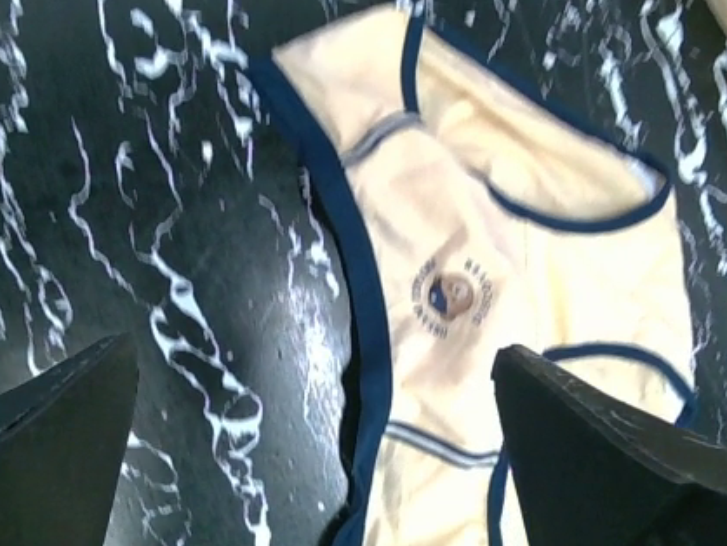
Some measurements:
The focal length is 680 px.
Between the surface at x=493, y=477 and the surface at x=658, y=419, which is nearer the lens? Answer in a sentence. Of the surface at x=658, y=419 and the surface at x=493, y=477, the shallower in depth is the surface at x=658, y=419.
how far away is the surface at x=720, y=470 from the surface at x=493, y=477
Answer in a sentence. Going straight from the surface at x=493, y=477 to the surface at x=720, y=470 covers 10.0 inches.
So how far away from us is the surface at x=266, y=192 in this picture? Answer in a sentence. The distance between the lens and the surface at x=266, y=192 is 12.7 inches.
i need the depth for the surface at x=411, y=482
Answer in a sentence. In camera coordinates, the surface at x=411, y=482 has a depth of 12.5 inches.
Please tell me the depth of the surface at x=720, y=470 as seen from the camera. Answer in a sentence. Judging by eye, the surface at x=720, y=470 is 3.2 inches from the camera.
Pick the farther one: the surface at x=533, y=383 or the surface at x=426, y=409. Answer in a sentence. Checking the surface at x=533, y=383 against the surface at x=426, y=409, the farther from the camera turns out to be the surface at x=426, y=409.
